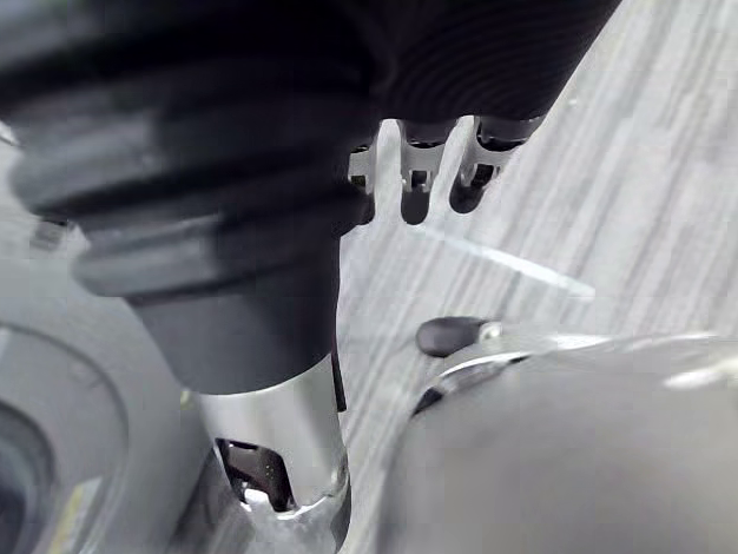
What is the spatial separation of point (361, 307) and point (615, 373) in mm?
467

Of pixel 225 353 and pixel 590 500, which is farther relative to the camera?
pixel 590 500

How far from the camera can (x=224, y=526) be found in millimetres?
543

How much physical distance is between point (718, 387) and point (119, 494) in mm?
478

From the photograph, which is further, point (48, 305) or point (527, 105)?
point (48, 305)

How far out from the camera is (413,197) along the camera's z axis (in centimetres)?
17.4

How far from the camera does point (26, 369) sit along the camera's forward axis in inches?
9.90

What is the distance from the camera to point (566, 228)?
1.802 feet

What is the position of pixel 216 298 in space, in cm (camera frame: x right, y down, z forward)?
(-2.5, 0.4, 5.7)

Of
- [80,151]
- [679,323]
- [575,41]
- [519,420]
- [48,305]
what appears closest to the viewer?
[80,151]

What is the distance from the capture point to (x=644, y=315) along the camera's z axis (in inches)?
19.82

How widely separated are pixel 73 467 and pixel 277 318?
37.7 centimetres

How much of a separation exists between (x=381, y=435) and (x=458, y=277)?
277 millimetres

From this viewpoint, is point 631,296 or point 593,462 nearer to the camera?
point 593,462

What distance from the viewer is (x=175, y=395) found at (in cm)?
38.6

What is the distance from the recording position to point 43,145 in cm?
4.6

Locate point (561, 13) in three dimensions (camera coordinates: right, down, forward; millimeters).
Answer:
(33, -45, 63)

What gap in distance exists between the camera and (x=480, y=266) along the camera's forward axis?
22.24 inches

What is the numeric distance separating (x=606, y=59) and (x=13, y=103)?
767 millimetres

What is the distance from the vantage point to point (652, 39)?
1.904 ft

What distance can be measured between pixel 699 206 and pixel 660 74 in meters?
0.220

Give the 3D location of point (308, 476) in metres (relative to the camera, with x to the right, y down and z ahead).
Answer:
(-0.013, 0.043, 0.075)

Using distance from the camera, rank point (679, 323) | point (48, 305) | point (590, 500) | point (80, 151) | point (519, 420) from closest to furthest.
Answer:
point (80, 151) → point (590, 500) → point (519, 420) → point (48, 305) → point (679, 323)
